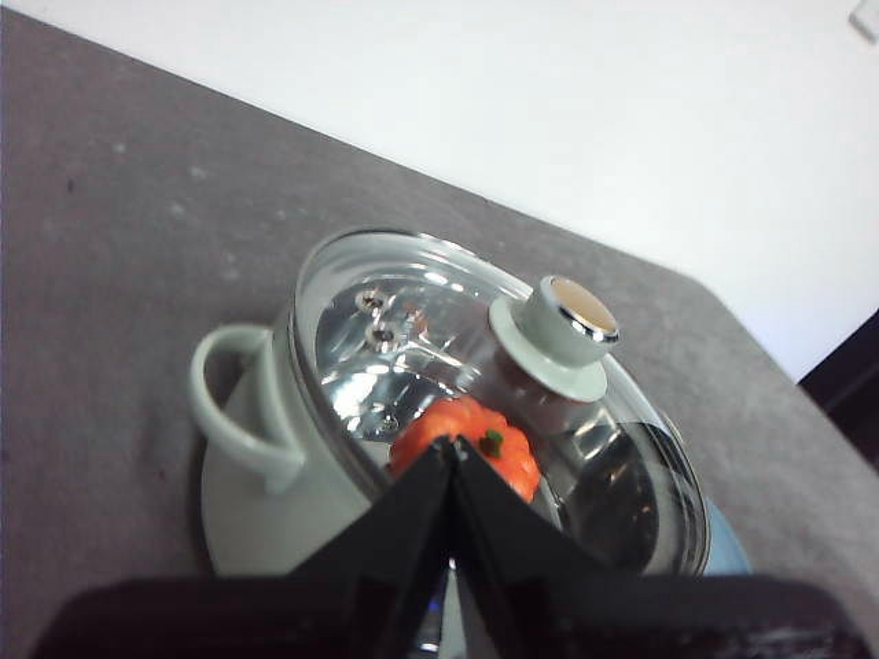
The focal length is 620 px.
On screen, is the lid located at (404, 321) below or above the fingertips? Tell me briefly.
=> The lid located at (404, 321) appears above the fingertips in the photo.
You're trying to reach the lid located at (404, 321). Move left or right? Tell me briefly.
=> Hmm, left.
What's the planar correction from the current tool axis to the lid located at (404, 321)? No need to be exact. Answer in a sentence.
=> Move 28 mm to the left and 56 mm down.
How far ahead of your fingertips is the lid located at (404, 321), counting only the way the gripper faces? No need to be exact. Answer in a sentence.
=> The lid located at (404, 321) is 243 mm ahead.
